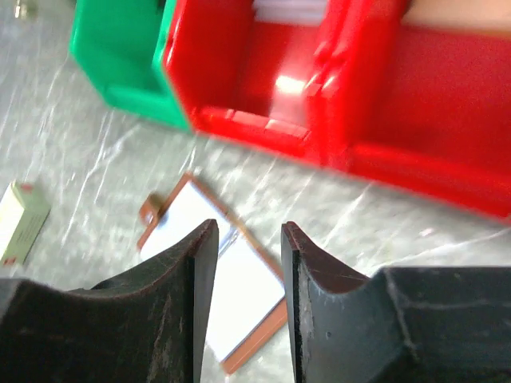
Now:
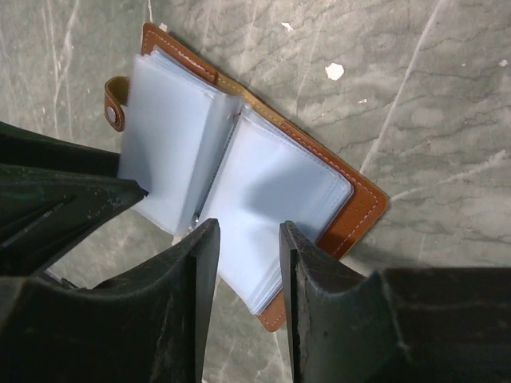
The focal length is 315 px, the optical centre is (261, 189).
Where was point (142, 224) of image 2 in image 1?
hidden
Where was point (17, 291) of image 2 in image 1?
on the gripper
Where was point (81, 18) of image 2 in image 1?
[136, 137]
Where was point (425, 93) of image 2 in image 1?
hidden
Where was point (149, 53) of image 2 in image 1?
[188, 186]
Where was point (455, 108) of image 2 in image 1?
hidden
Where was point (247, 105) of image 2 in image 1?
[241, 233]
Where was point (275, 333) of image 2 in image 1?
[226, 373]
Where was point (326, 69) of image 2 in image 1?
hidden
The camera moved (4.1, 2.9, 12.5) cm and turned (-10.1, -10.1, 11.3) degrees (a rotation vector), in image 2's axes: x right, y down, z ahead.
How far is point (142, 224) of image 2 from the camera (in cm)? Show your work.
Match in image 1: hidden, so can't triangulate
Depth by eye ≈ 24.9 cm
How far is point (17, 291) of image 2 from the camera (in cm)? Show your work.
Match in image 1: it moves with the camera, so can't triangulate
Depth by eye ≈ 3.3 cm
